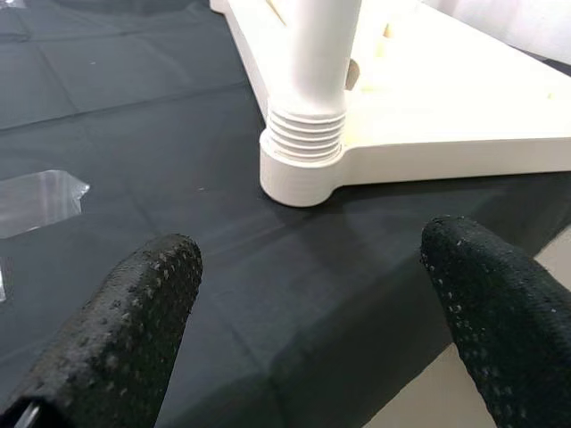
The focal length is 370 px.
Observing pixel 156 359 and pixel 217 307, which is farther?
pixel 217 307

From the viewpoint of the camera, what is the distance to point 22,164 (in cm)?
24.0

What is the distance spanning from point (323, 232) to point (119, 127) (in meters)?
0.183

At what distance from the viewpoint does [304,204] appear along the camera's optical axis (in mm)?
239

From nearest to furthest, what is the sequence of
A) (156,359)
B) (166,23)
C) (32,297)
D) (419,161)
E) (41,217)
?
(156,359), (32,297), (41,217), (419,161), (166,23)

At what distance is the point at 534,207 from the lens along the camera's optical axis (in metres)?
0.302

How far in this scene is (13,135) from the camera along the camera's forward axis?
0.856 ft

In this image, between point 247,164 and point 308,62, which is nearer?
point 308,62

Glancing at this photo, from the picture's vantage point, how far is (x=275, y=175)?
0.226 m

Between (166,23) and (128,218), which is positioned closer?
(128,218)

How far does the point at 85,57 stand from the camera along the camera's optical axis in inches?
14.41

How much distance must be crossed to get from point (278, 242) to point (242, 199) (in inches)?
1.74

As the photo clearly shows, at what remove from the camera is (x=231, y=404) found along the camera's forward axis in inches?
6.17

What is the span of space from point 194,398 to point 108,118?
0.235 meters

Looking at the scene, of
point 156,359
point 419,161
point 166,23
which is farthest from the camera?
point 166,23

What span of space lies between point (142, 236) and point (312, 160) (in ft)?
0.361

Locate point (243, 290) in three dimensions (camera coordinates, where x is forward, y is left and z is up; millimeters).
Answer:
(192, 25, -40)

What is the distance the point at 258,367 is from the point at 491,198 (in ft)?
0.712

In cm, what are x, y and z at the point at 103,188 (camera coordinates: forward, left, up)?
(23.3, 12.1, 1.7)

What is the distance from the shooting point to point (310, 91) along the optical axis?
198 millimetres

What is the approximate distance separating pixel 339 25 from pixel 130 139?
7.07 inches

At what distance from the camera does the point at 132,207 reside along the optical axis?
22.5 centimetres

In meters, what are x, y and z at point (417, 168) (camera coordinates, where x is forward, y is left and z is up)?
(0.268, -0.093, 0.034)
